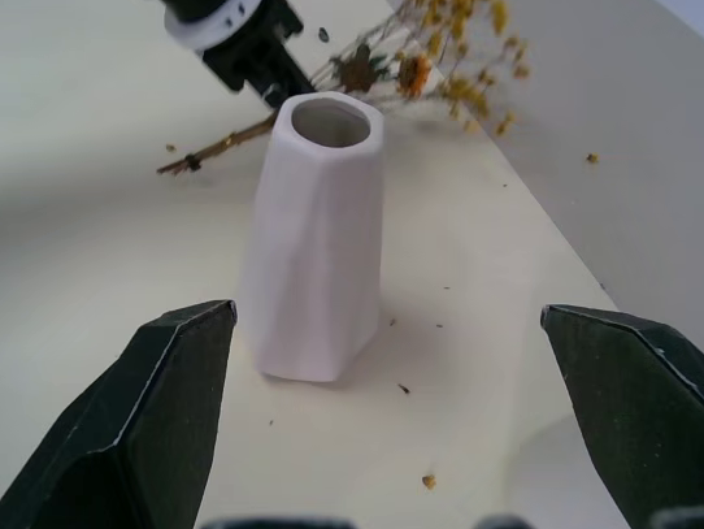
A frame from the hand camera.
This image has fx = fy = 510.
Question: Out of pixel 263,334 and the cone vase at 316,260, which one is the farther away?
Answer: Pixel 263,334.

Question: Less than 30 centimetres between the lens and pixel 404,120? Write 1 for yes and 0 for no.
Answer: 0

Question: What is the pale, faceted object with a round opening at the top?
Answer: It is a vase.

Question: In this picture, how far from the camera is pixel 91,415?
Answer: 6.1 centimetres.

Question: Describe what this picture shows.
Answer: A pale faceted vase stands on a white surface between dark gripper fingers, with a bunch of dried flowers lying behind it, scattered plant bits around, and part of another robotic device at the top.

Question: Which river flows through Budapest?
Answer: The Danube flows through Budapest.

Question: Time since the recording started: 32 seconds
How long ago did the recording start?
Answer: 32 seconds ago

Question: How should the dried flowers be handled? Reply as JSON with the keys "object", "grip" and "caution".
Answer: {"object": "dried flowers", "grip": "hold gently by the stems", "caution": "avoid squeezing the brittle blooms, which can crumble"}

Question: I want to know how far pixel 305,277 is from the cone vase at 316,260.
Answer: 1.1 centimetres.

